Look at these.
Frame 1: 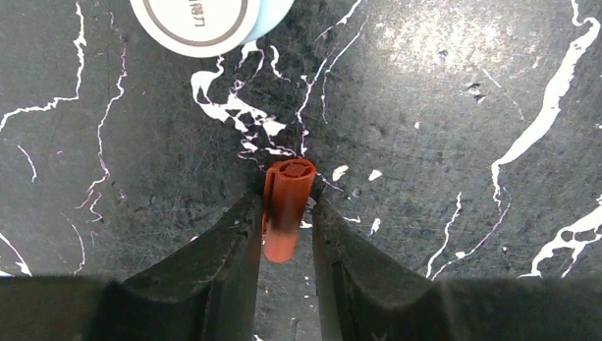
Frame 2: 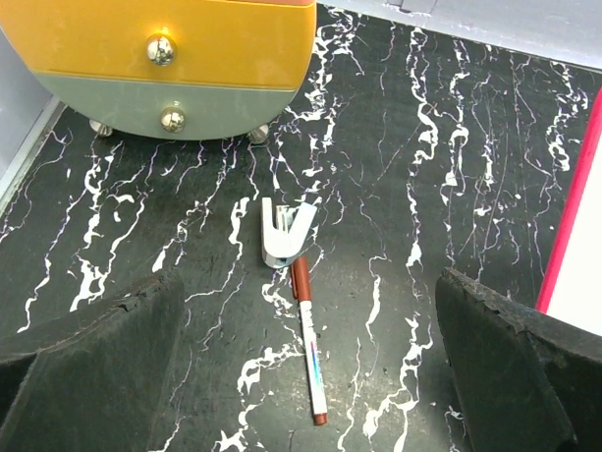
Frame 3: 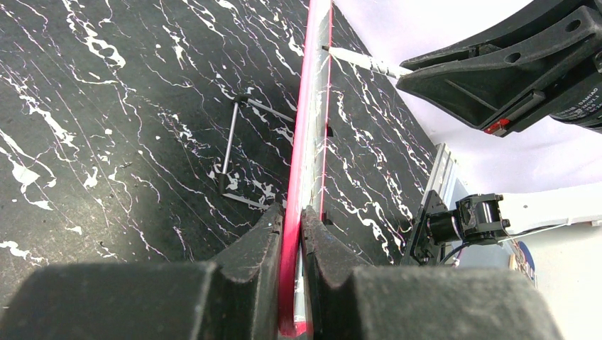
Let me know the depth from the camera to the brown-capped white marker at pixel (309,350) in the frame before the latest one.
Approx. 35.3 cm
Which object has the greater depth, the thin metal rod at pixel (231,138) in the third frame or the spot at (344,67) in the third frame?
The spot at (344,67) in the third frame
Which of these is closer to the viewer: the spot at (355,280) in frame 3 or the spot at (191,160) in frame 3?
The spot at (355,280) in frame 3
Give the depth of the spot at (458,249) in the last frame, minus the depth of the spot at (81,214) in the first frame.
43.5 cm
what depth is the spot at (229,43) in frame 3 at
Approx. 45.5 cm
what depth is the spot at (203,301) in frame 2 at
Approx. 37.1 cm
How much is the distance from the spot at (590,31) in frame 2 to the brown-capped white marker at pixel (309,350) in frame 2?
Approx. 59.4 cm
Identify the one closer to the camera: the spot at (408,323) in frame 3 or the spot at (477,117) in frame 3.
The spot at (408,323) in frame 3
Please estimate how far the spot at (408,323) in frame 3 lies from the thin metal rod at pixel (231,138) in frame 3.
Approx. 38.8 cm
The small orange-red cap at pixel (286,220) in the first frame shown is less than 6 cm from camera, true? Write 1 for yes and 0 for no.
0
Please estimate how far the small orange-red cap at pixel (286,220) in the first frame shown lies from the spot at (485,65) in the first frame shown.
Approx. 7.6 cm
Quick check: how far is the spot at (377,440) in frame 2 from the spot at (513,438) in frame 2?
Approx. 27.6 cm
